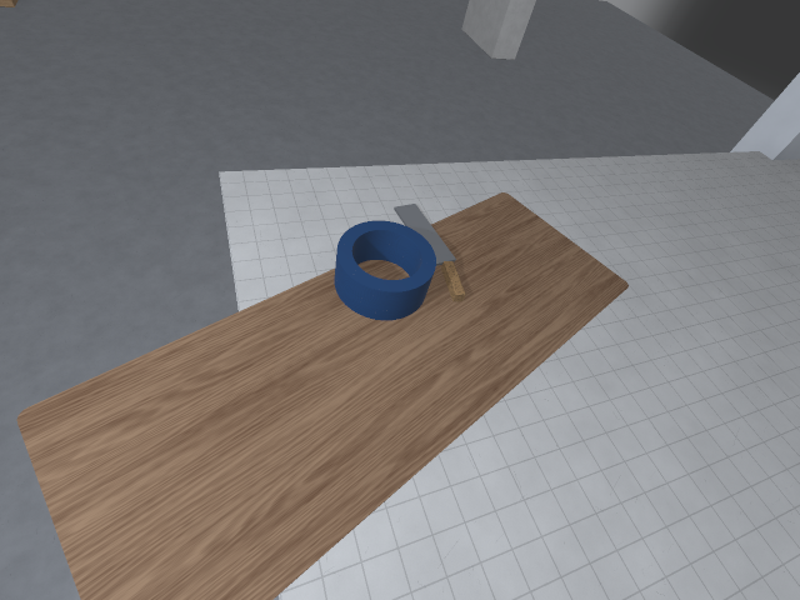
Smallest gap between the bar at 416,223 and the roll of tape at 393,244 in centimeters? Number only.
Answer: 2.1
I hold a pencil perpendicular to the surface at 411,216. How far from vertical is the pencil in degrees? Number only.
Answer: 1
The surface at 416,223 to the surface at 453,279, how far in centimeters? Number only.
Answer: 11.3
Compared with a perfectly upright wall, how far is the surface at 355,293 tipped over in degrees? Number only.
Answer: 0
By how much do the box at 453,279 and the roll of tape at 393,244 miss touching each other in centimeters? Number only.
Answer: 2.6
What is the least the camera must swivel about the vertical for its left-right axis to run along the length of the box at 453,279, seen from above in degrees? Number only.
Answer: 78
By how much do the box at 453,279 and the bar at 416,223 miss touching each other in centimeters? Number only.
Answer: 0.6
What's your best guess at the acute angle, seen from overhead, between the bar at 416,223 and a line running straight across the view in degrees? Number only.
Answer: 64
